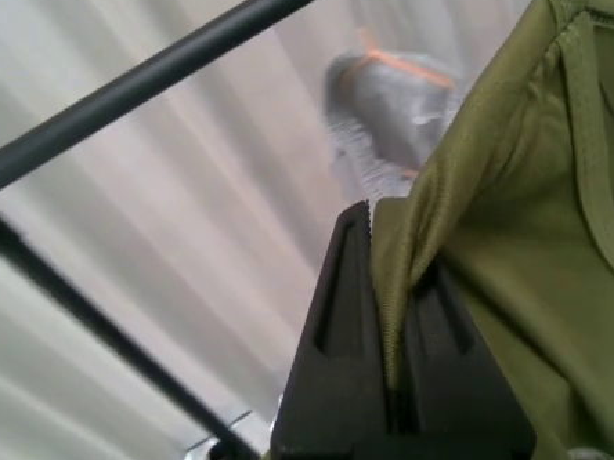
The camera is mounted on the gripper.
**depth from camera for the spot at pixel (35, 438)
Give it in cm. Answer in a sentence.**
The camera sees the spot at pixel (35, 438) at a depth of 127.3 centimetres.

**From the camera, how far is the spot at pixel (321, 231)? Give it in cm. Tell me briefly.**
The spot at pixel (321, 231) sits 124.5 centimetres from the camera.

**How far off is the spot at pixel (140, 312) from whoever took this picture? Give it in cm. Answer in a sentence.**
The spot at pixel (140, 312) lies at roughly 118.4 centimetres from the camera.

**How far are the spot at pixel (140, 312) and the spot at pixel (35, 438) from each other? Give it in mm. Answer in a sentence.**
A straight line from the spot at pixel (140, 312) to the spot at pixel (35, 438) would be 488 millimetres long.

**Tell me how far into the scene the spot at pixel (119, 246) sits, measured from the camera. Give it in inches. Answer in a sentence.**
The distance between the lens and the spot at pixel (119, 246) is 44.1 inches.

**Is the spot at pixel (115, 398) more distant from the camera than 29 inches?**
yep

